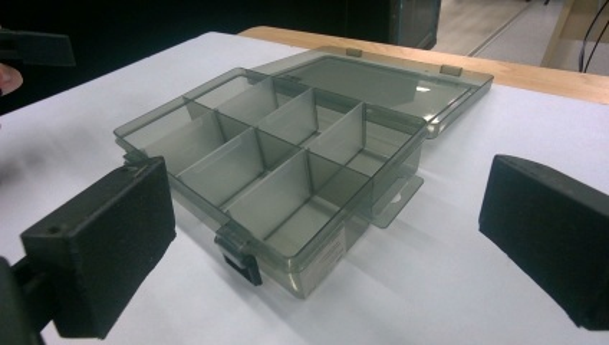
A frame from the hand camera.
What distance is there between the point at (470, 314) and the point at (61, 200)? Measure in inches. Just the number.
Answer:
11.8
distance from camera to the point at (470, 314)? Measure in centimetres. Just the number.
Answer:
14.8
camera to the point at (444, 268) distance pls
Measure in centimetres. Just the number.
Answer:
16.7
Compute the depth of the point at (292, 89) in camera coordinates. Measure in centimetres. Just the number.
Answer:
26.7
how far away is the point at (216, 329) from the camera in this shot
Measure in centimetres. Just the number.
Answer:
15.8
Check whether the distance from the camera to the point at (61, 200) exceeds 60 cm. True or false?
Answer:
False.
